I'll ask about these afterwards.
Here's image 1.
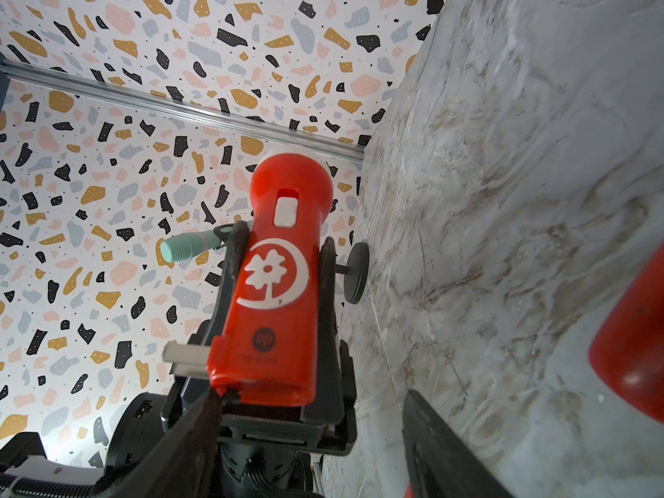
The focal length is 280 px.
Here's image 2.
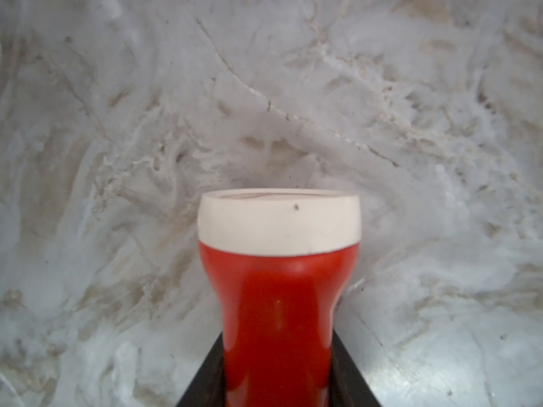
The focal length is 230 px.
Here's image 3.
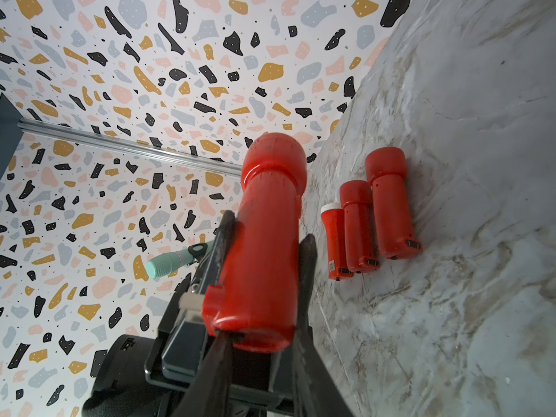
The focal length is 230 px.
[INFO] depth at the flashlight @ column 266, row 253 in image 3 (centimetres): 10.0
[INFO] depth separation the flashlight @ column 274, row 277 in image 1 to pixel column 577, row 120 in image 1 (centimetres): 6.9
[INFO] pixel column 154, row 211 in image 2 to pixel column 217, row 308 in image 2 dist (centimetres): 4.9
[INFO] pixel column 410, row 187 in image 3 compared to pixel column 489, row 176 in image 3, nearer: pixel column 489, row 176 in image 3
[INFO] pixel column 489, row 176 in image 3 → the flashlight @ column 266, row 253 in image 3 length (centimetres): 20.6
